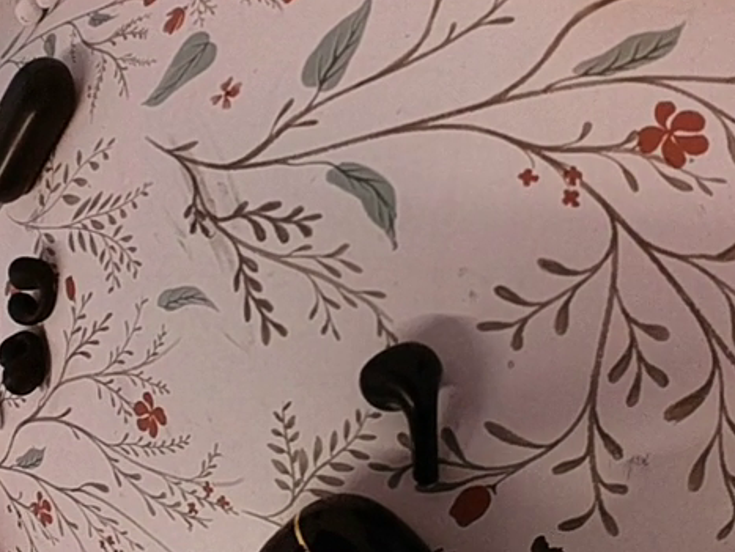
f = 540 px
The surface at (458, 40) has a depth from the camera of 0.125 meters.
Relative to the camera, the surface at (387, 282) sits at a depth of 0.125 meters.
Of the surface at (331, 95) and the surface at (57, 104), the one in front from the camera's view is the surface at (331, 95).
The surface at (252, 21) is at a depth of 0.156 meters.
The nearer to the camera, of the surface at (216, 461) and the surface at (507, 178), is the surface at (507, 178).
